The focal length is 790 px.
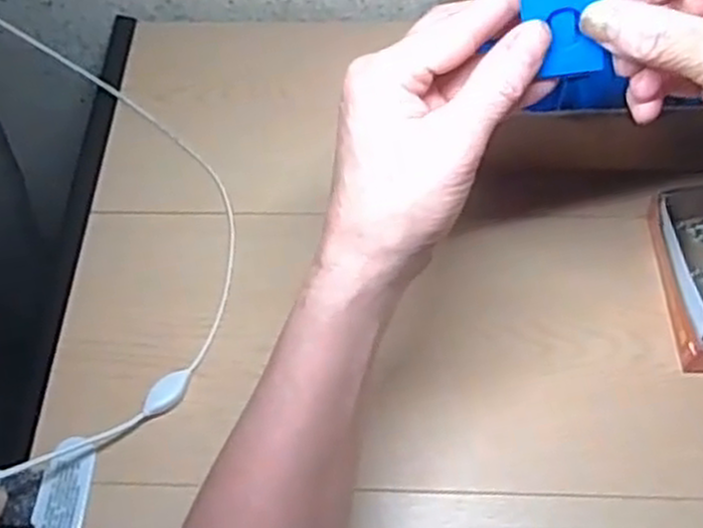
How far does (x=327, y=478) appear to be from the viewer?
0.351 m

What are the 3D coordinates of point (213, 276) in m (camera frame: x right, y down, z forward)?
(-0.095, 0.009, 0.546)

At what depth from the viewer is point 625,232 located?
537mm

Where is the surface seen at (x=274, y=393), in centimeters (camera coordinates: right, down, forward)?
(-3.3, 5.5, 33.9)

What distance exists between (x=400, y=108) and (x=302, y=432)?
0.142 meters

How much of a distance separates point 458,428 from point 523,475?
0.154ft

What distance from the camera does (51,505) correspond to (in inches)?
18.50

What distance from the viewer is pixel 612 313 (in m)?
0.514

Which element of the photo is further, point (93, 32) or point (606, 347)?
point (93, 32)

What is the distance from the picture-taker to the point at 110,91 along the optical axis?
2.087 ft

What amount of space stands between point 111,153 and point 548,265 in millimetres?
337

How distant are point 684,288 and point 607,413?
0.091 metres

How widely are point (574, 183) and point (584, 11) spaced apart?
0.228m

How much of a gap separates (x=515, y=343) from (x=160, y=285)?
0.797 feet

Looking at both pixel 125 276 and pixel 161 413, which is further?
pixel 125 276

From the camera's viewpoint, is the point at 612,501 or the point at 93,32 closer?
the point at 612,501

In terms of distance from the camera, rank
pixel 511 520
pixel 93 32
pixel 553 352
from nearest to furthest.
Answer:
pixel 511 520
pixel 553 352
pixel 93 32

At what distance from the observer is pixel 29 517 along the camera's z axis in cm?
46.5

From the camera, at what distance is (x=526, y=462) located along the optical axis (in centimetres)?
46.9

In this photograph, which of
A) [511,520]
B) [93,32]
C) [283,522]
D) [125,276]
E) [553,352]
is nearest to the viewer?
[283,522]

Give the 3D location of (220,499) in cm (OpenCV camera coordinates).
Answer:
(-5.6, 10.0, 33.8)

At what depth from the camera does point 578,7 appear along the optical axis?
0.326 metres

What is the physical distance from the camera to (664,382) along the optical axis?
488mm
